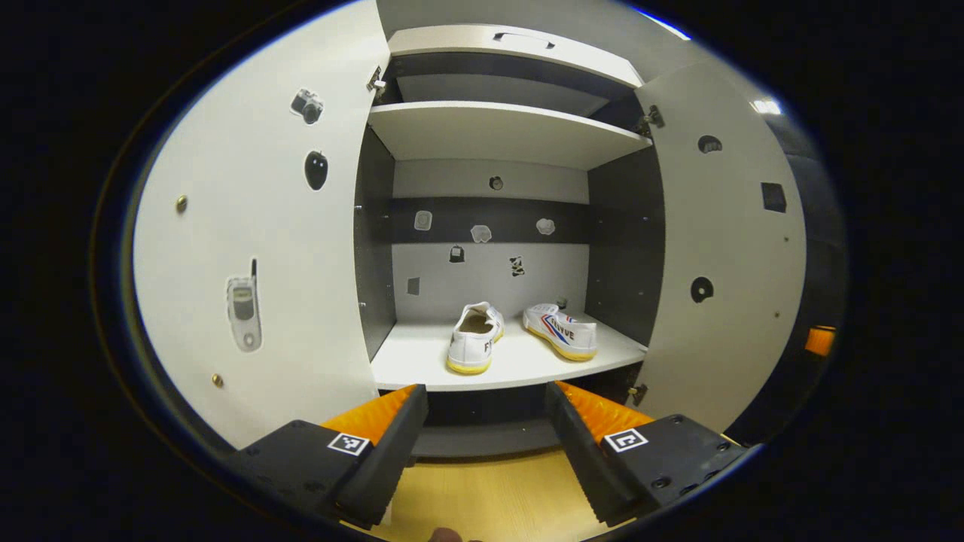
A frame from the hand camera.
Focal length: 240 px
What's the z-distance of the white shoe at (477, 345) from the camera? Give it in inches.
12.7 inches
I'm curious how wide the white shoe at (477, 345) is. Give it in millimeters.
62 millimeters
